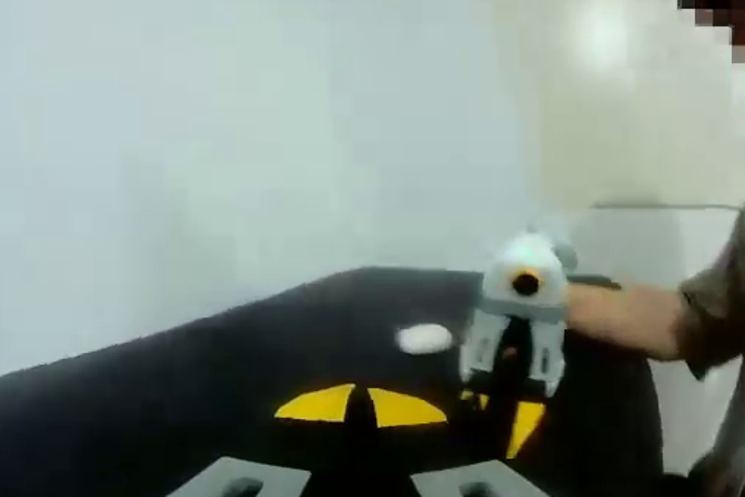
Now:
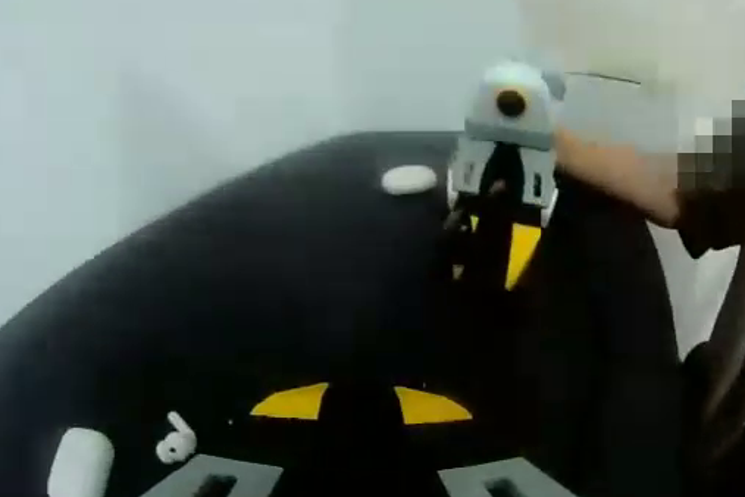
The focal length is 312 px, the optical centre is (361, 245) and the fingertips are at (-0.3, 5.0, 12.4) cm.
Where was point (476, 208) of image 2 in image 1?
[487, 386]
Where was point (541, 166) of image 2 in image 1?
[550, 340]
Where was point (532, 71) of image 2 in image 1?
[545, 245]
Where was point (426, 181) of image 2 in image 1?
[441, 342]
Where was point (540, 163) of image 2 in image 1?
[548, 337]
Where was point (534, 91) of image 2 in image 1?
[547, 271]
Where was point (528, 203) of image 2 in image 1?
[535, 379]
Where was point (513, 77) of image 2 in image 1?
[527, 257]
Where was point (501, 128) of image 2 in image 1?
[515, 304]
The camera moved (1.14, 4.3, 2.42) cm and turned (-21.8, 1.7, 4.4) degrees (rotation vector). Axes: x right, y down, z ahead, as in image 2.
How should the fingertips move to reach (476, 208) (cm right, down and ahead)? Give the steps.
Same point in image 1: (487, 386)
Lens distortion: too large to triangulate
Depth by eye ≈ 21.7 cm
Right of the camera ≈ 8.5 cm
Down from the camera ≈ -2.8 cm
Offset = (right, down, depth) - fingertips = (8.5, -2.8, 21.7) - (-0.3, 5.0, 12.4) = (8.8, -7.8, 9.3) cm
If I closed now, would that point be between the fingertips? no
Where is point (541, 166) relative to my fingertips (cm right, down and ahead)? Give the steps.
Same point in image 1: (550, 340)
Lens distortion: too large to triangulate
Depth by eye ≈ 21.6 cm
Right of the camera ≈ 14.5 cm
Down from the camera ≈ -6.4 cm
Offset = (right, down, depth) - fingertips = (14.5, -6.4, 21.6) - (-0.3, 5.0, 12.4) = (14.8, -11.4, 9.2) cm
If I closed now, would that point be between the fingertips? no
